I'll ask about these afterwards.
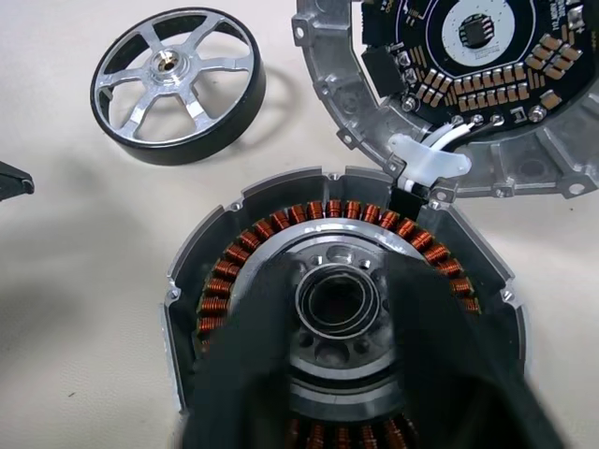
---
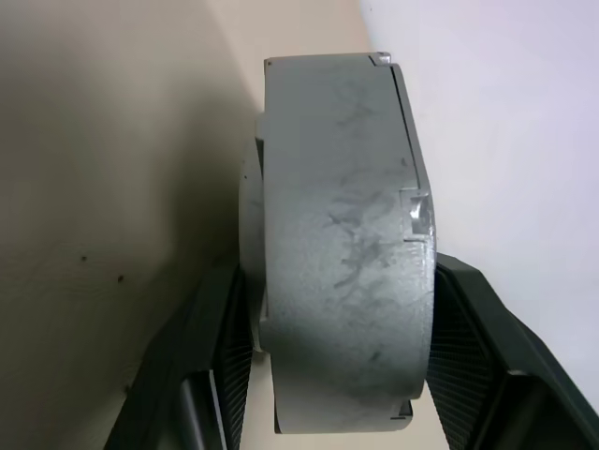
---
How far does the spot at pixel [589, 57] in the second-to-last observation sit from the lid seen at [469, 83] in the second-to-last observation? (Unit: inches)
0.9 in
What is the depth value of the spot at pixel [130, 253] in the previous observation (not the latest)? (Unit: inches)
5.6 in
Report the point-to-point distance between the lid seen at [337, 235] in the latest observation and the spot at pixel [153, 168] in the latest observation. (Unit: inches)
2.1 in
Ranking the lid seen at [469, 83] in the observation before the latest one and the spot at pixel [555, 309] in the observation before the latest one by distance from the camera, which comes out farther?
the spot at pixel [555, 309] in the observation before the latest one
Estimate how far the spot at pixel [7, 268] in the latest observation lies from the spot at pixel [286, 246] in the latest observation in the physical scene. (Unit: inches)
1.9 in
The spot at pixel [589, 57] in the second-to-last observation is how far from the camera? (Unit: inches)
3.0 in
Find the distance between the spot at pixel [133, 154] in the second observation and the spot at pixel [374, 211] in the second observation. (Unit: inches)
2.3 in
